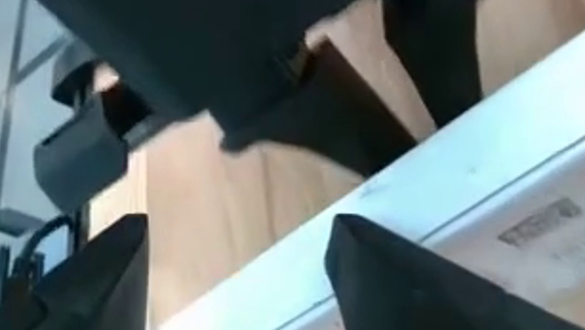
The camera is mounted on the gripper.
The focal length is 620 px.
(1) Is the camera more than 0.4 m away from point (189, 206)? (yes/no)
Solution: No.
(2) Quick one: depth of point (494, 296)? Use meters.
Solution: 0.08 m.
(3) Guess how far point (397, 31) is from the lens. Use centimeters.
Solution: 15 cm.
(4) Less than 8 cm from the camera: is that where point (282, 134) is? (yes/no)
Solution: No.
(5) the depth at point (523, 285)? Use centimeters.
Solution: 15 cm.
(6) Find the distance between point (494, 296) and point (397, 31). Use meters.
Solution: 0.09 m.
